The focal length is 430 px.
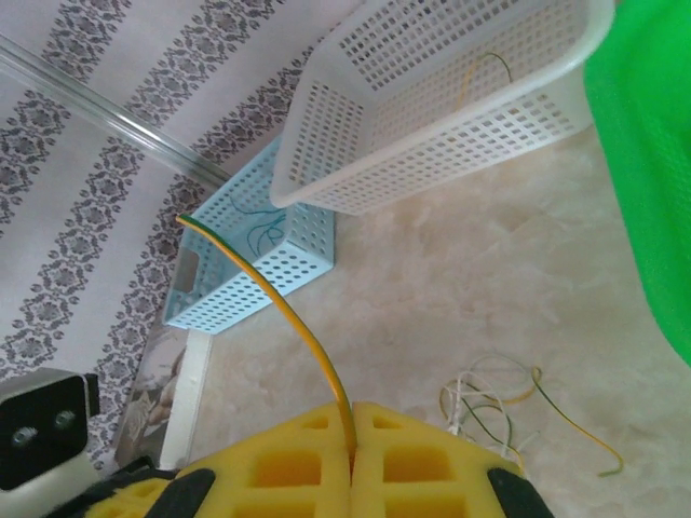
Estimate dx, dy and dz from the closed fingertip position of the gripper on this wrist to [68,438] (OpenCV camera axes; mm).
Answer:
(-135, 50, 110)

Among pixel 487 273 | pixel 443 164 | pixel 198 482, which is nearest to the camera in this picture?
pixel 198 482

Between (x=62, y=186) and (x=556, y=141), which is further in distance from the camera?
(x=62, y=186)

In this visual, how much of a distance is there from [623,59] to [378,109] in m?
0.362

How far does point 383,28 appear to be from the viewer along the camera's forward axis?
514 mm

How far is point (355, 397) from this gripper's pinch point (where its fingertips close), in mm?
328

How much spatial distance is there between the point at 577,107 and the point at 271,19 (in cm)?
42.5

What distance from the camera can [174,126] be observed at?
0.800m

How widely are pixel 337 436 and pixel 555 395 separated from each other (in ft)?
0.848

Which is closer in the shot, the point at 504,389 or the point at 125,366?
the point at 504,389

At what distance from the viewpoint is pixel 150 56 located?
65.6cm

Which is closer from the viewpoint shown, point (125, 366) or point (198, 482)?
point (198, 482)

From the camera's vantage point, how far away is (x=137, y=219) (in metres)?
0.796

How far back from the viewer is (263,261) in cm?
48.8

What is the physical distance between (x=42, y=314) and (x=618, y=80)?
2.589 feet

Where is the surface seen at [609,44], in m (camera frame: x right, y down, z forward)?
(0.156, -0.129, 0.248)

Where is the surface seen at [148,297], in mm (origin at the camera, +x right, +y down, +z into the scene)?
(-367, 63, 787)

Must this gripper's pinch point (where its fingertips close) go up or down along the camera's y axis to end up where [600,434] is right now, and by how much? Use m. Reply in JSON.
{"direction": "down", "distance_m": 0.068}

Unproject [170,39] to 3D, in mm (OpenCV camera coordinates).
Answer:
(-259, -331, 620)

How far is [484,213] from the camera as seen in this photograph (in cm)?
38.7

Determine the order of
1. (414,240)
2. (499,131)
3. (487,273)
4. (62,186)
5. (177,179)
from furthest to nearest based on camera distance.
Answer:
(177,179) > (62,186) > (414,240) > (487,273) > (499,131)

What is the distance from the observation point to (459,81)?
47.9cm

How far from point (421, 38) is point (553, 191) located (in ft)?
0.914

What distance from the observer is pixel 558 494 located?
10.14 inches

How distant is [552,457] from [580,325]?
0.089 m

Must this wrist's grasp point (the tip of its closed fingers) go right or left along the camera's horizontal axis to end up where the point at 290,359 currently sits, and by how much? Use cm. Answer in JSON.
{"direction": "left", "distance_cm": 6.5}

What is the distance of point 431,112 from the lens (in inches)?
19.41
